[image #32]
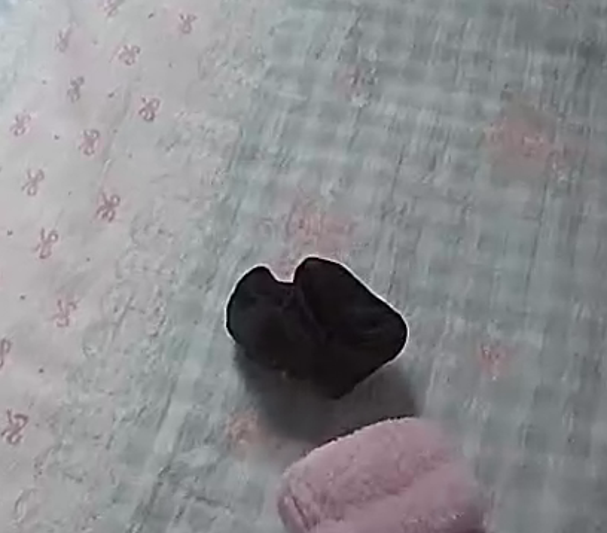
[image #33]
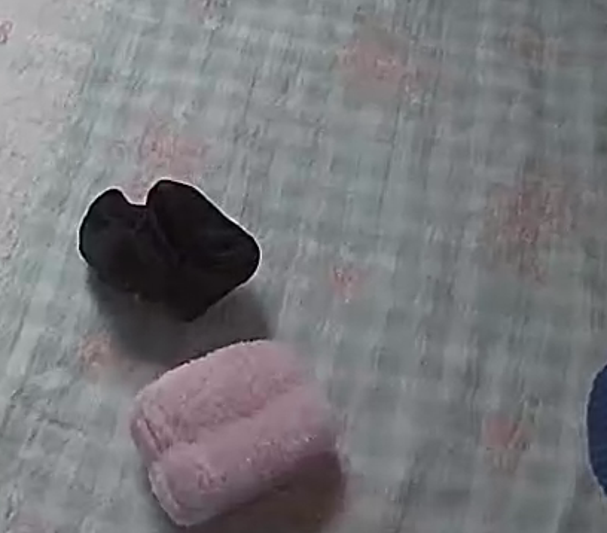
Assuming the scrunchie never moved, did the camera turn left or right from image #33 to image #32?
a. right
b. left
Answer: b. left
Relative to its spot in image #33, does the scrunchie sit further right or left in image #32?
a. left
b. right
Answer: b. right
